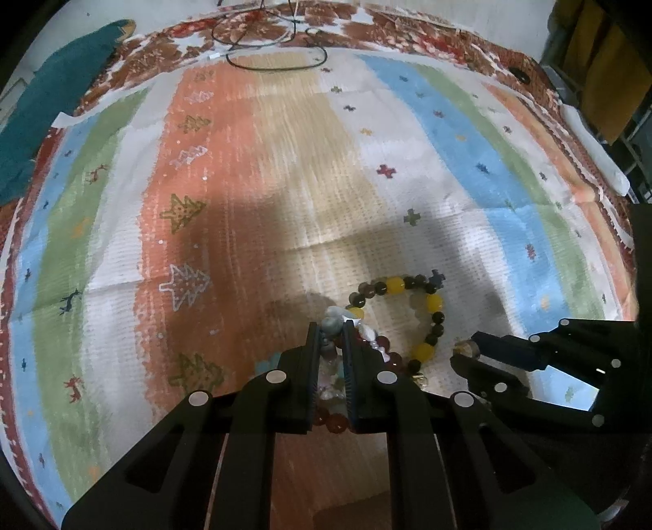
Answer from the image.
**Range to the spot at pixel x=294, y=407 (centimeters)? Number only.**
6.6

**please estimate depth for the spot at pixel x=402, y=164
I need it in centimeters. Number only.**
22.9

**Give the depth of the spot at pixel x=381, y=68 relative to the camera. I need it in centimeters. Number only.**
33.3

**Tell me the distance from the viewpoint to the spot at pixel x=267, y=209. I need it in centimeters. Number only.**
19.2

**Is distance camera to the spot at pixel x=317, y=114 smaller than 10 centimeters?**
no

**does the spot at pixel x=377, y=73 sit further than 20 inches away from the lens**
no

